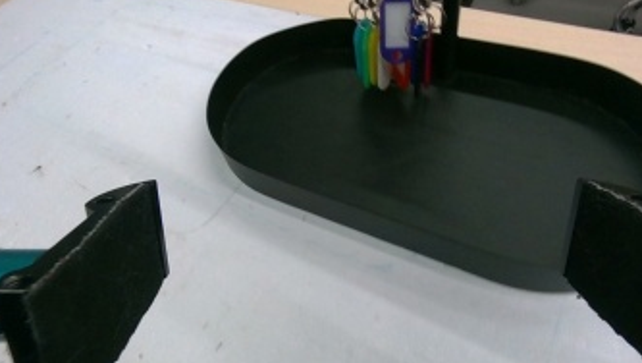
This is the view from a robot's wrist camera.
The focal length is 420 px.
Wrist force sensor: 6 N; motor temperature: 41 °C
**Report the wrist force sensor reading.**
The wrist force sensor reads 6 N.

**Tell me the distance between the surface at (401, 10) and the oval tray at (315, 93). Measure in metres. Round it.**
0.10 meters.

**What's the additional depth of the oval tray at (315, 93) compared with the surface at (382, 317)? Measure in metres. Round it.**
0.10 meters.

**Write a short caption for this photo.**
Colourful key tags hang over a black oval tray on a pale tabletop.

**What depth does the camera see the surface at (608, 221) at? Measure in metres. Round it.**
0.08 meters.

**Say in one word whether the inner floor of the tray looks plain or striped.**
Plain

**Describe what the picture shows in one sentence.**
A black tray with rounded ends sits on a whitish surface between two dark gripper fingers, with a bunch of colourful tags hanging at its far side.

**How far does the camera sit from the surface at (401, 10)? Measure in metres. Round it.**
0.25 meters.

